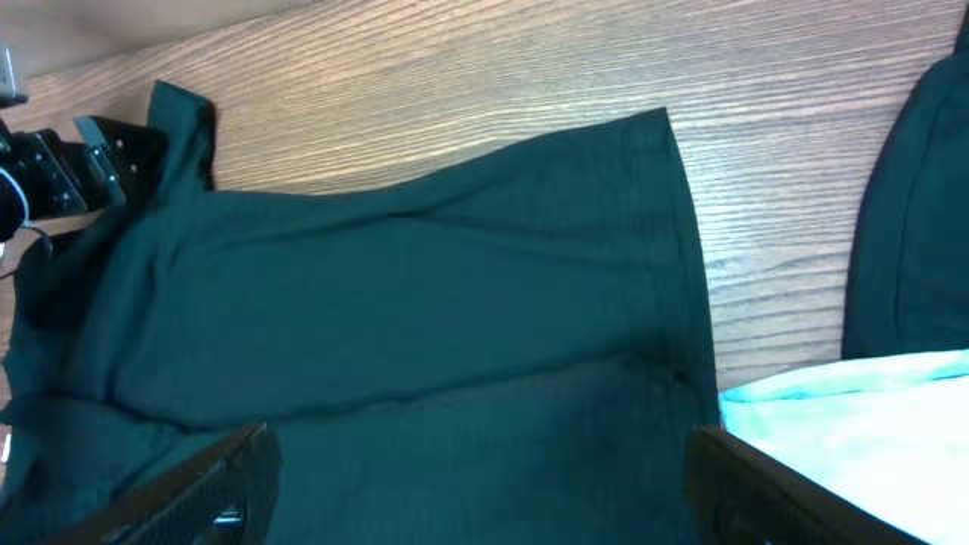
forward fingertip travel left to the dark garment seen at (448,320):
0.239 m
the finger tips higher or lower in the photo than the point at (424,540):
higher
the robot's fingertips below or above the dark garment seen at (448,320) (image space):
below
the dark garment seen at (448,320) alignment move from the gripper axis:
left: 0.024 m; down: 0.110 m
